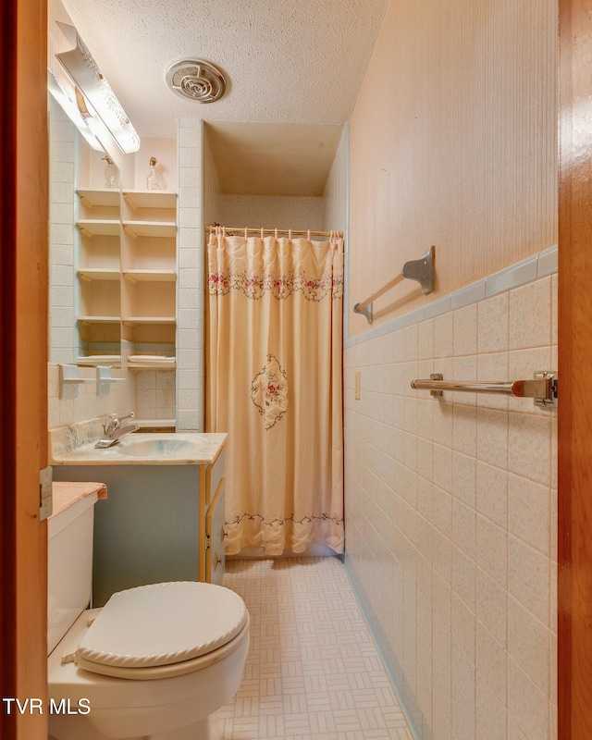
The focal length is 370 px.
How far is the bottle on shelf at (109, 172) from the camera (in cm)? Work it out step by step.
Opposite edges: (108, 156), (111, 188)
Physical span: about 15.5 cm
Span in pixels = sqrt((111 - 108)^2 + (188 - 156)^2) = 32 px
Depth = focal length * physical span / span in pixels = 370 * 15.5 / 32 = 179.2 cm
